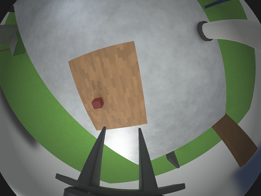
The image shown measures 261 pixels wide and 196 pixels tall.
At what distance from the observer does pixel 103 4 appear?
198 millimetres

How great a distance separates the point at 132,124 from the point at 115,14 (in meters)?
0.449

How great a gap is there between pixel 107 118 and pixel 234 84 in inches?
115.52

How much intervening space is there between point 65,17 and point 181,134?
0.814 m

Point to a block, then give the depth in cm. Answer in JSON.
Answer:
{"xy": [97, 103], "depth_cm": 32.6}

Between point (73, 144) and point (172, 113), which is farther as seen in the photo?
point (73, 144)

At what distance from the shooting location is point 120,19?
23.1cm

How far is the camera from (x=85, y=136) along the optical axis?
1799 mm

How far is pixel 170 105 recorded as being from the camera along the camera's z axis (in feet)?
1.240

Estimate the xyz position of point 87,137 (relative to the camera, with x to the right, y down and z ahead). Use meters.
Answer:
(-0.965, 0.892, 1.812)

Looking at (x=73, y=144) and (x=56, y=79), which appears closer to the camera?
(x=56, y=79)

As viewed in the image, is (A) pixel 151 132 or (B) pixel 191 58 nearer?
(B) pixel 191 58

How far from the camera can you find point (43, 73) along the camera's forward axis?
0.292 metres

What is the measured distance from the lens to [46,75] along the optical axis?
0.299 metres

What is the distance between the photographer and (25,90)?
4.101 feet

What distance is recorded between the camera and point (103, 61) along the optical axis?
29.4cm

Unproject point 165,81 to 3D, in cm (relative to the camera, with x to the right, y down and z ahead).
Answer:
(13.0, -6.2, 33.0)

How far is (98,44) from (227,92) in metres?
2.712
